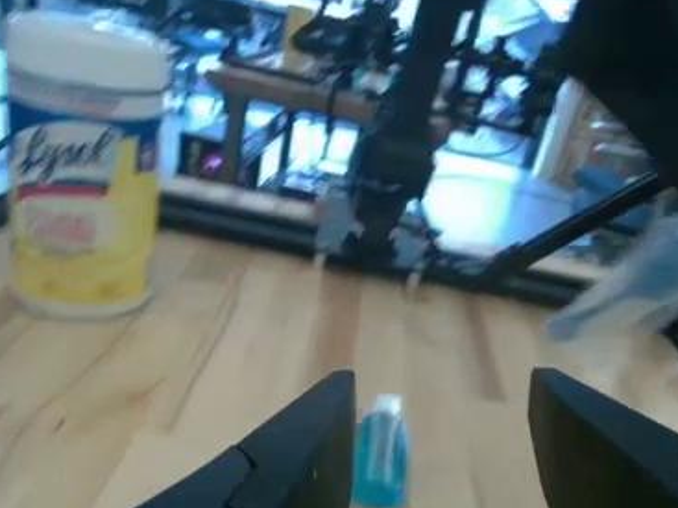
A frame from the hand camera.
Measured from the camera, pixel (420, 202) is 69 cm away.
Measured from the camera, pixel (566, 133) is 385 cm away.
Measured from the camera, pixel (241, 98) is 193 cm away.
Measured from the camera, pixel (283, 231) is 71 cm away.
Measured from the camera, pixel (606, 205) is 63 cm away.
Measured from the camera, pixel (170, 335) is 49 cm away.
